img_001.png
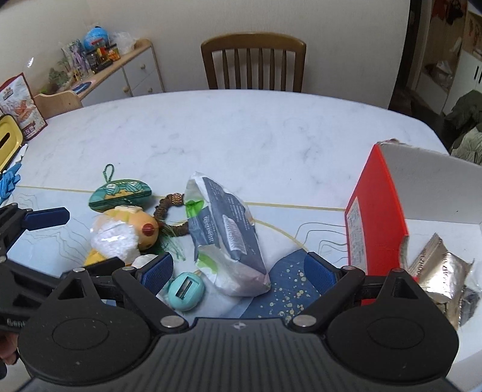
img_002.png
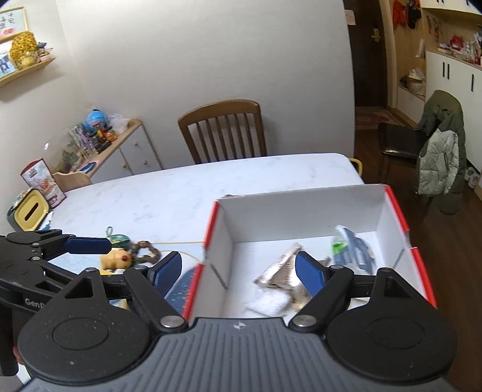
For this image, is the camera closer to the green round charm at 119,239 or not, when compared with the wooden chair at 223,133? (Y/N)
Y.
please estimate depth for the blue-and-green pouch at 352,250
Around 0.290 meters.
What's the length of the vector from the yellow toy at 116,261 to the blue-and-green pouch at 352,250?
I get 0.432 meters.
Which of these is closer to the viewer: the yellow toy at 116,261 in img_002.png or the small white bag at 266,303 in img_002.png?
Looks like the small white bag.
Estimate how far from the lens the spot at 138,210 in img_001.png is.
About 0.227 meters.
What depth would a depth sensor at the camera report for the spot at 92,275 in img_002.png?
It's about 0.075 meters away.
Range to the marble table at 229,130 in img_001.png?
Maybe 0.365 meters.
